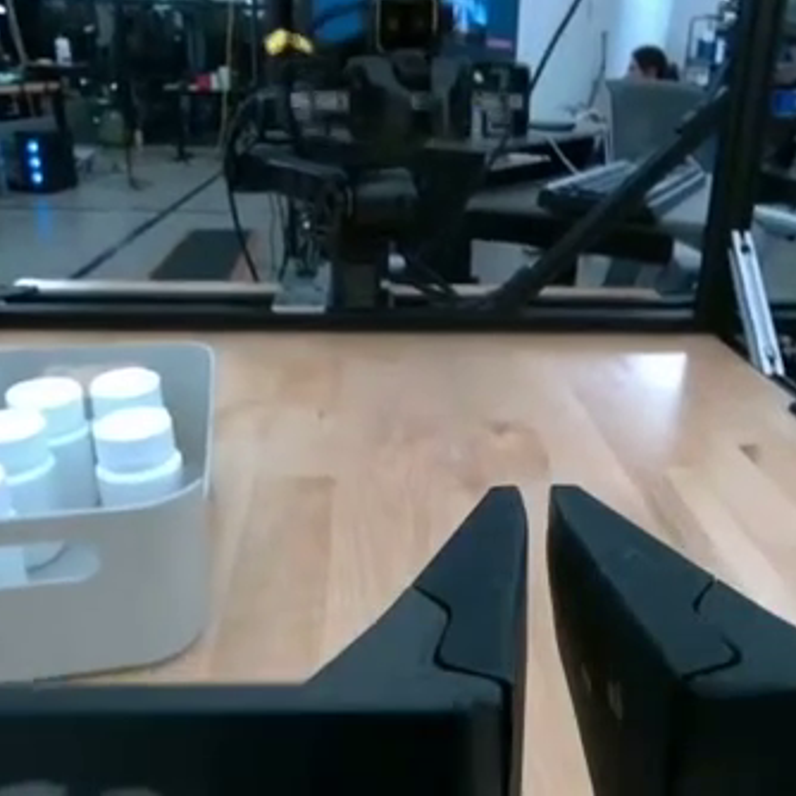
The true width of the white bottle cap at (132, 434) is 36 mm.
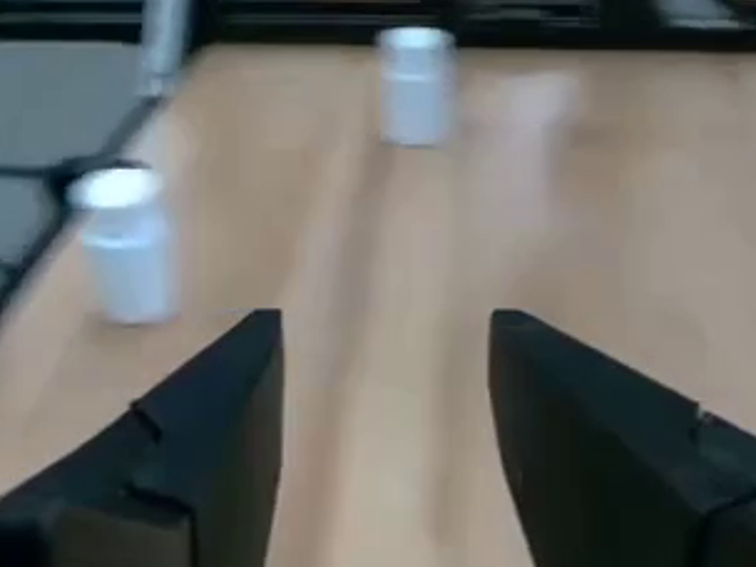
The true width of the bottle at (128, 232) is 40 mm.
